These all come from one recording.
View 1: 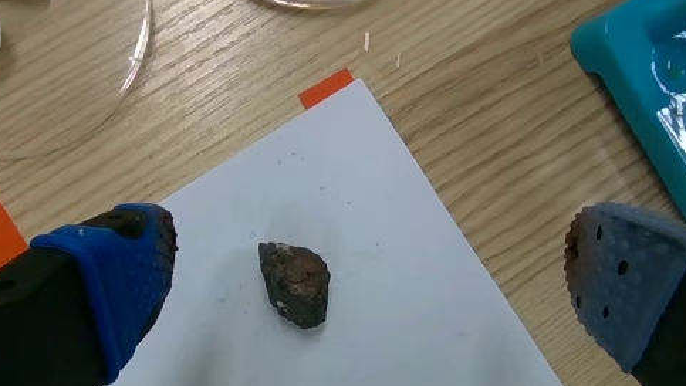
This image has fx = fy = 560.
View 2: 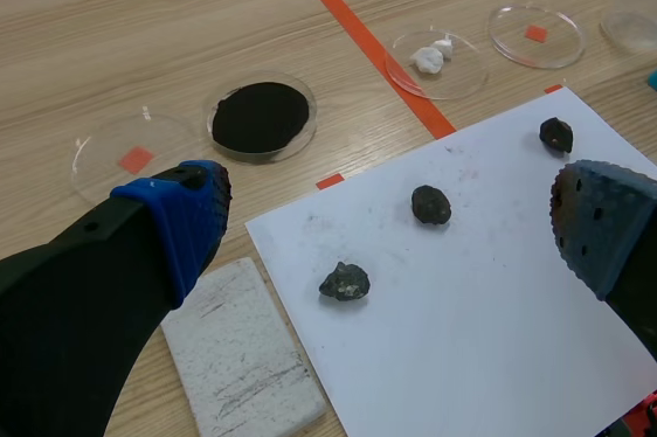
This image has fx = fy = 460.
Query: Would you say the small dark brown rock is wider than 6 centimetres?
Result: Nope
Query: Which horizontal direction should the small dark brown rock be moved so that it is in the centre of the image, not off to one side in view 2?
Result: Left
